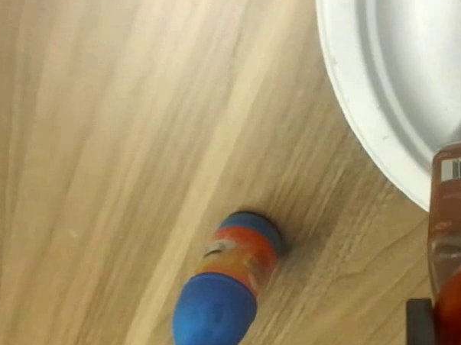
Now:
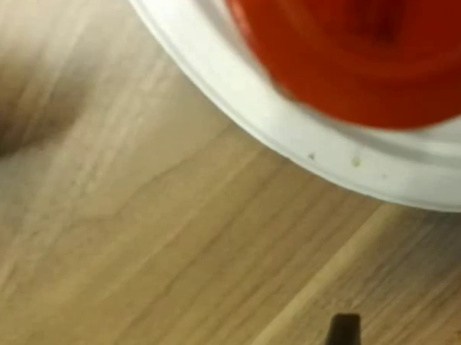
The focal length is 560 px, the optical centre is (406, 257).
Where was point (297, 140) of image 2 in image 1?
out of view
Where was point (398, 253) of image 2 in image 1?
out of view
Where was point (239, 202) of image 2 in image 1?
hidden
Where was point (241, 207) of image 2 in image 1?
hidden
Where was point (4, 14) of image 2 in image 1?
[298, 171]
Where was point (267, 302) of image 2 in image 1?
hidden
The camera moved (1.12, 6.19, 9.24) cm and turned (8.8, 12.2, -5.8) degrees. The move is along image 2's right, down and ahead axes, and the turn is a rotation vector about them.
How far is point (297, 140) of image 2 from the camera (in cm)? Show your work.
In image 1: out of view, so can't triangulate
Depth: about 16.5 cm
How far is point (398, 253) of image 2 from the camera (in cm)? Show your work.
In image 1: out of view, so can't triangulate
Depth: about 20.7 cm
